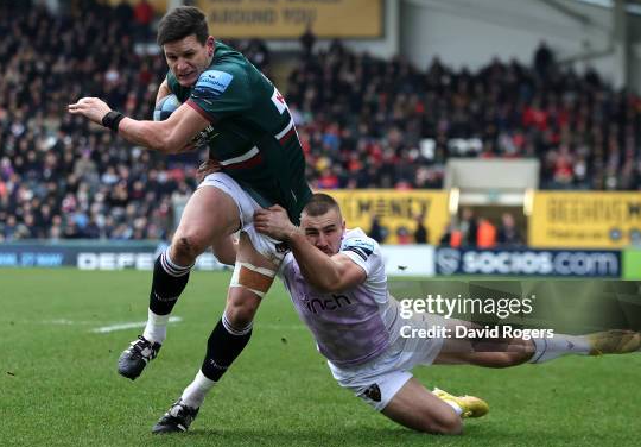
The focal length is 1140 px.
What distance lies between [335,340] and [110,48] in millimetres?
29482

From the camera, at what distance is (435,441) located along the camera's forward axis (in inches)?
221

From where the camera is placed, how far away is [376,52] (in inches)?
1394

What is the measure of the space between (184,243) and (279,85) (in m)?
29.4

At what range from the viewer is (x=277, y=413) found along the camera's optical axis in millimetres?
6449

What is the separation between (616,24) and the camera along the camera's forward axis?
3326 cm

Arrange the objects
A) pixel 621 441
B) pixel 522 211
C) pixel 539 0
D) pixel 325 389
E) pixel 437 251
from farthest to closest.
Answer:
pixel 539 0, pixel 522 211, pixel 437 251, pixel 325 389, pixel 621 441

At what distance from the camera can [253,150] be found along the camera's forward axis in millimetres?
6058

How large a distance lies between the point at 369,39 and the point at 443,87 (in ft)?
12.0

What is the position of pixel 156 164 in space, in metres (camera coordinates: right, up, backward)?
(-4.13, 1.47, -28.73)

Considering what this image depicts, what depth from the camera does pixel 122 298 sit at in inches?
587

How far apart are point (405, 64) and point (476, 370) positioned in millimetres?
25712

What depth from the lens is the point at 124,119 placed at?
559cm

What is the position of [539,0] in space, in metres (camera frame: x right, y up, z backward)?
(6.66, 6.77, -34.86)

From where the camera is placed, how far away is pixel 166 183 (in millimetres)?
27195

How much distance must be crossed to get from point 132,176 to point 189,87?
73.0 feet

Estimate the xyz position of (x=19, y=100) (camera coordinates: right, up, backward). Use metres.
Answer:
(-8.30, 3.39, -31.59)

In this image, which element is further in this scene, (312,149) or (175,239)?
(312,149)

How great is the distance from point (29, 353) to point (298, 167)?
331 centimetres

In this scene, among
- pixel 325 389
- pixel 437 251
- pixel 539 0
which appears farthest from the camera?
pixel 539 0

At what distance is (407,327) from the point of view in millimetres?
6191

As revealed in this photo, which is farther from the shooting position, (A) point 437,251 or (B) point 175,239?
(A) point 437,251

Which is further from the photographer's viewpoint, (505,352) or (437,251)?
(437,251)
